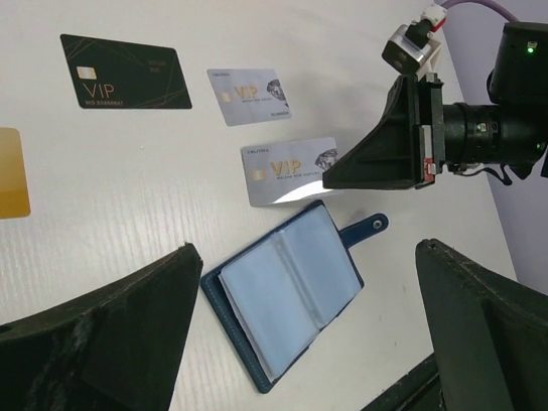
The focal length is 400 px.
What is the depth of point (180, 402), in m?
0.26
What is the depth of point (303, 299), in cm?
34.6
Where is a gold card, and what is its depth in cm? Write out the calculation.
Pixel: (11, 171)
Opposite edges: (15, 129), (15, 218)
Apparent size = 218 − 129 = 89 px
Actual size ≈ 5.3 cm
Depth = focal length × actual size / apparent size = 400 × 5.3 / 89 = 23.8 cm
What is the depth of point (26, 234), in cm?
22.2
